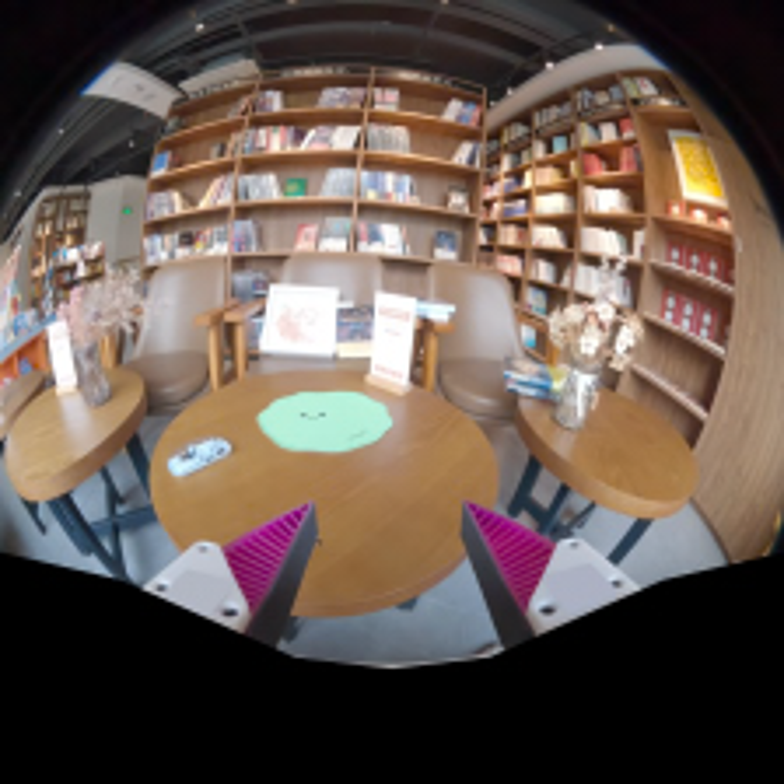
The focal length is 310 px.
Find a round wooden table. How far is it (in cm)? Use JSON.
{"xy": [369, 498], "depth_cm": 39.6}
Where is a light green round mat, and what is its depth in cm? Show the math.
Pixel: (323, 421)
Endpoints: (257, 421), (390, 421)
Size in the image = 390 - 257 = 133 px
True size ≈ 25.2 cm
Distance = focal length · true size / size in the image = 310 · 25.2 / 133 = 58.7 cm
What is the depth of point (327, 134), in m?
1.50
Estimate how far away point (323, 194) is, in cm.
171.9
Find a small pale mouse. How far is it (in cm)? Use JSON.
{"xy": [197, 456], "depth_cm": 39.1}
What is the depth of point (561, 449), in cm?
54.4
